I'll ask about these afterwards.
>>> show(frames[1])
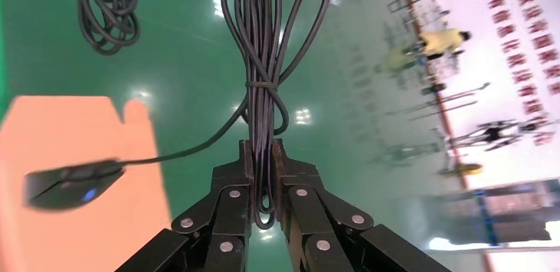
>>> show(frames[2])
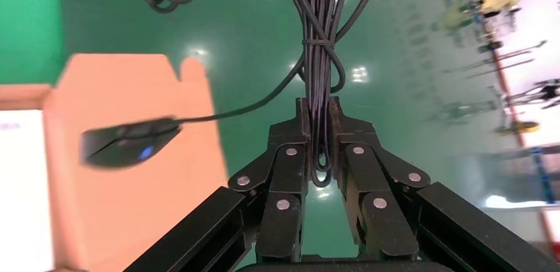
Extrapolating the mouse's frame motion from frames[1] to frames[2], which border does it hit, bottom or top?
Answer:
top
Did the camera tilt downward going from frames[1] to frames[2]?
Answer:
yes
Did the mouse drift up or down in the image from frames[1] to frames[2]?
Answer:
up
